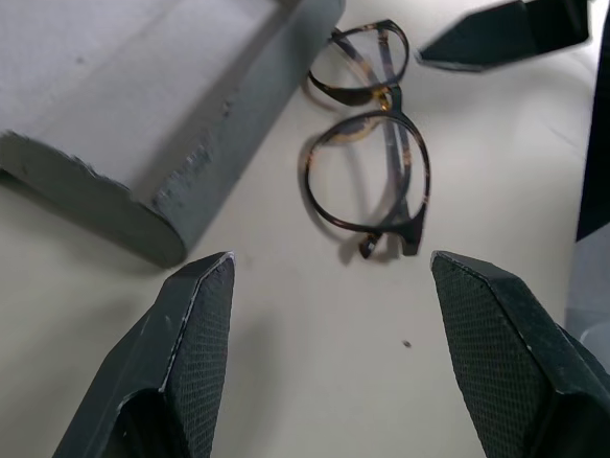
From this vantage point, how far off is the spot at pixel [200, 220]? 12.5 cm, roughly.
Estimate the distance that separates the spot at pixel [508, 33] and the spot at pixel [570, 176]. My estimate is 11.1 cm.
depth of the spot at pixel [144, 356] Estimated at 6.2 cm.
Is the spot at pixel [81, 417] more remote from the camera than the spot at pixel [570, 176]? No.
Estimate the distance that separates the spot at pixel [525, 372] and the spot at pixel [425, 202]. Around 13.6 cm, point to point.
Looking at this photo, what's the depth of the spot at pixel [525, 372]? Roughly 6.4 cm from the viewpoint.
Depth estimate for the spot at pixel [425, 202], please. Roughly 19.3 cm from the viewpoint.
Depth to the spot at pixel [508, 33], please. I'd estimate 18.5 cm.
